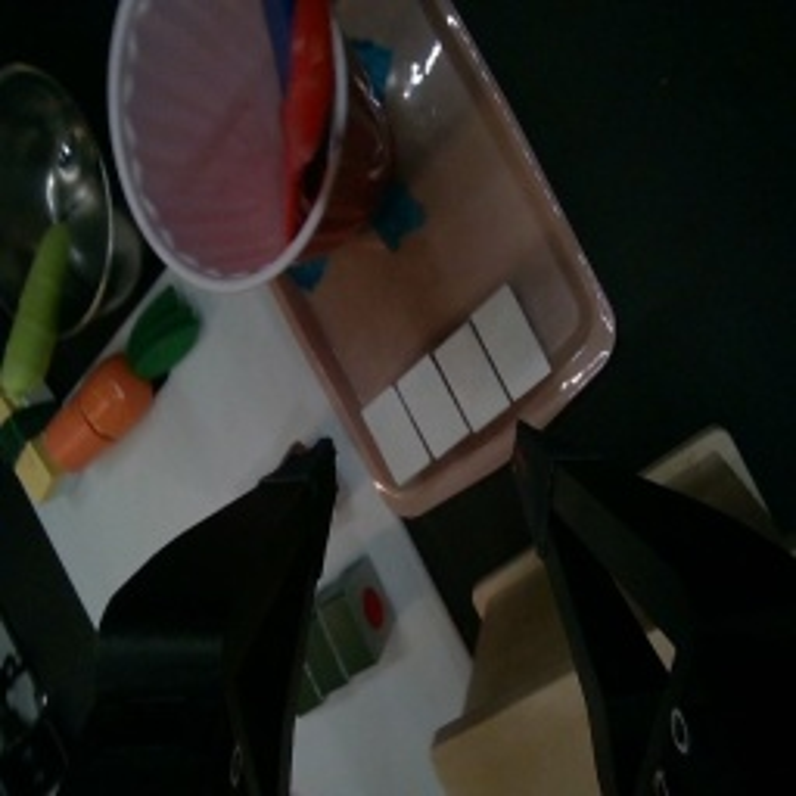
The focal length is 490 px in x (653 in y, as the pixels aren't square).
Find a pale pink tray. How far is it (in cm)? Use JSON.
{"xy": [492, 219], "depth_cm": 26.0}
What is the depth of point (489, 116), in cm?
25.2
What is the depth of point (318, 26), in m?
0.151
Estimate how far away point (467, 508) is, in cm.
28.9
